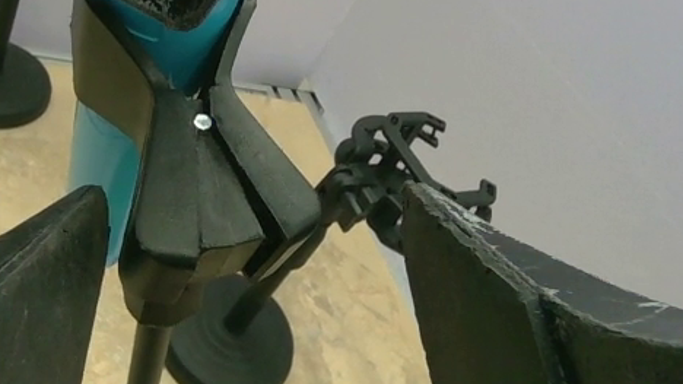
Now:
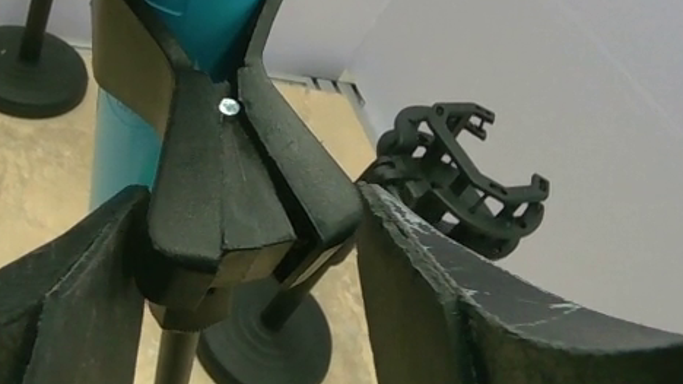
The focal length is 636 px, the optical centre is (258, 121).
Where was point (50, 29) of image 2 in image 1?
[13, 40]
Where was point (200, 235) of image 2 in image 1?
[180, 236]
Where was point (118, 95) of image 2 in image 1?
[100, 112]
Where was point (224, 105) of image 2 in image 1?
[198, 121]
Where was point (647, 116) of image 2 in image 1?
[586, 123]
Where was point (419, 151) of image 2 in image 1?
[375, 158]
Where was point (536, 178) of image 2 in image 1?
[484, 183]
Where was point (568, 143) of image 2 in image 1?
[515, 149]
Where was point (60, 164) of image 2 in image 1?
[24, 173]
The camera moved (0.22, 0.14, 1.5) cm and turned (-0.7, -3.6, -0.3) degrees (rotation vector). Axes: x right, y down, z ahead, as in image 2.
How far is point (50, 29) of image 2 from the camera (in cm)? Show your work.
In image 1: (13, 40)
Lens distortion: small
Without the rotation = (13, 40) rotated by (0.7, 3.6, 0.3) degrees = (58, 33)
Shift in x = 58 - 50 = 8 px, too small to triangulate
Depth ≈ 64.9 cm
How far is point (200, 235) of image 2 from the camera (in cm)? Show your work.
In image 1: (180, 236)
Lens distortion: small
Without the rotation = (180, 236) rotated by (0.7, 3.6, 0.3) degrees = (220, 227)
Shift in x = 220 - 200 = 20 px
Pixels from centre = 220 - 258 = -38 px
Depth = (focal length * move right - pixels from centre * move ahead) / shift = (636 * 0.22 - (-38) * 1.5) / 20 = (139.92 - (-57)) / 20 = 196.92 / 20 = 9.8 cm
